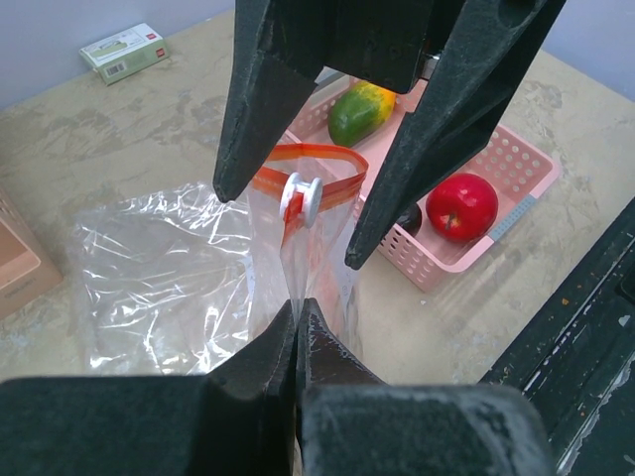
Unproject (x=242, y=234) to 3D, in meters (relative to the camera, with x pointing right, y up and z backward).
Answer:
(-0.097, 0.008, -0.471)

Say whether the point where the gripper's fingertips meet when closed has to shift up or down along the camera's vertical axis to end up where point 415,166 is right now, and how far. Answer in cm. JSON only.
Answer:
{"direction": "up", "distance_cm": 4.6}

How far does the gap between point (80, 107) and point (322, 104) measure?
0.359 metres

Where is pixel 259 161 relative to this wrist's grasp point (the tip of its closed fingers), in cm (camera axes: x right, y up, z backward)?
(-1.4, 5.4, 1.0)

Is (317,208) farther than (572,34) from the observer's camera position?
No

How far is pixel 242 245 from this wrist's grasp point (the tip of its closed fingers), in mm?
329

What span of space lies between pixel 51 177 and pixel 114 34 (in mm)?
260

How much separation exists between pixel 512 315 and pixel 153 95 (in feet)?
1.908

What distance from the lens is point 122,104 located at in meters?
0.569

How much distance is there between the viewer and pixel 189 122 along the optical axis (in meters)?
0.557

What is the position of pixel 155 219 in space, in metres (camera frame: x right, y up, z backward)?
(-0.206, 0.027, -0.475)

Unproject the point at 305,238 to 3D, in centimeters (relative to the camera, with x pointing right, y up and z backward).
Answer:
(-0.5, 0.1, -11.9)

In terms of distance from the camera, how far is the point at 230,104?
12.0 centimetres

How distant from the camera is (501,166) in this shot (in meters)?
0.492

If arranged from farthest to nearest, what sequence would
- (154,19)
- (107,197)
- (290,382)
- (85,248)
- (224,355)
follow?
(154,19)
(107,197)
(85,248)
(224,355)
(290,382)

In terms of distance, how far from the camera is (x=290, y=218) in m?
0.113

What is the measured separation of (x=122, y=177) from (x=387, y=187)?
0.491 m

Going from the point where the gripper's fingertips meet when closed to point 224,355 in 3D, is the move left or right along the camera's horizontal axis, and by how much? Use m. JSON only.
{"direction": "left", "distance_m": 0.093}

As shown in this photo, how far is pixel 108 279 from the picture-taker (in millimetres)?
435

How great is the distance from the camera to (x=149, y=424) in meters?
0.030

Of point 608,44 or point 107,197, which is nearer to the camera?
point 107,197

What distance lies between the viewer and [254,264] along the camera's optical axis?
0.444m

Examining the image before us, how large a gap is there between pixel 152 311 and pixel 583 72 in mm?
803

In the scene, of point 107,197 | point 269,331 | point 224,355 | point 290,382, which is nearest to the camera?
point 290,382

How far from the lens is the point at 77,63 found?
589 millimetres

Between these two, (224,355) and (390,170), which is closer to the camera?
(390,170)

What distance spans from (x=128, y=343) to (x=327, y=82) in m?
0.396
